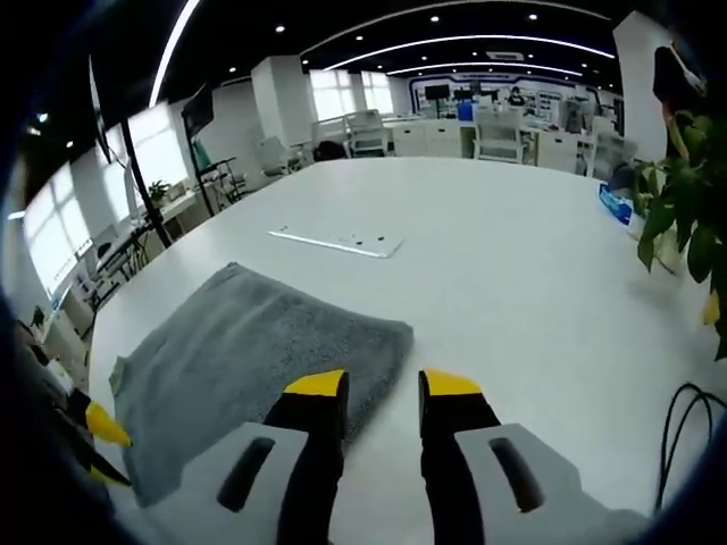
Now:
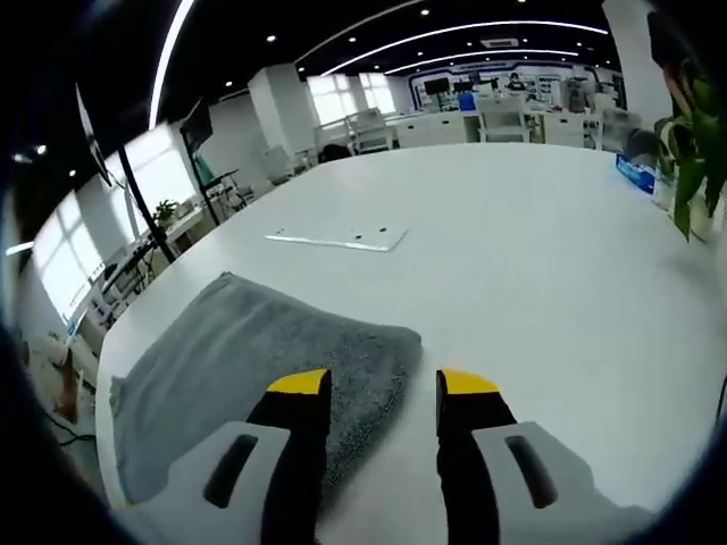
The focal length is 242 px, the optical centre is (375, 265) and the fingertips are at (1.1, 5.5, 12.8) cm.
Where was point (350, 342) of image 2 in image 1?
[357, 331]
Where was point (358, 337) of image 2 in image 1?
[363, 328]
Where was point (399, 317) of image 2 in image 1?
[395, 314]
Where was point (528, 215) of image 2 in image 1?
[511, 236]
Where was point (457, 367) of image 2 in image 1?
[441, 368]
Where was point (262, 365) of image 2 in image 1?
[282, 348]
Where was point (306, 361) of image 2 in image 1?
[321, 345]
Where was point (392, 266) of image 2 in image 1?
[389, 271]
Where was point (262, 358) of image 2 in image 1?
[282, 342]
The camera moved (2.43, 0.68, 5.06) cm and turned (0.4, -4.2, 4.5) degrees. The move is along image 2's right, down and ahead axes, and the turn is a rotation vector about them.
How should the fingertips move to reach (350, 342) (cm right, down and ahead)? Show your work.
In image 1: (357, 331)
Lens distortion: small
Corrected for the turn = (357, 331) rotated by (-0.4, 4.2, -4.5) degrees = (380, 333)
Parallax in x = 380 − 350 = 30 px
Pixels from centre = 380 − 375 = 5 px
Depth = (focal length × move right − pixels from centre × move ahead) / parallax = (242 × 2.43 − 5 × 5.06) / 30 = (588.06 − 25.3) / 30 = 562.76 / 30 = 18.8 cm
Right of the camera ≈ -2.0 cm
Down from the camera ≈ 6.2 cm
Offset = (right, down, depth) − fingertips = (-2.0, 6.2, 18.8) − (1.1, 5.5, 12.8) = (-3.1, 0.7, 6.0) cm
Would closing now pinch that exact spot? no
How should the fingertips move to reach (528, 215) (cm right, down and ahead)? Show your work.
In image 1: (511, 236)
Lens distortion: too large to triangulate
Depth ≈ 25.8 cm
Right of the camera ≈ 19.5 cm
Down from the camera ≈ -6.4 cm
Offset = (right, down, depth) − fingertips = (19.5, -6.4, 25.8) − (1.1, 5.5, 12.8) = (18.4, -11.9, 13.0) cm
Would closing now pinch that exact spot? no
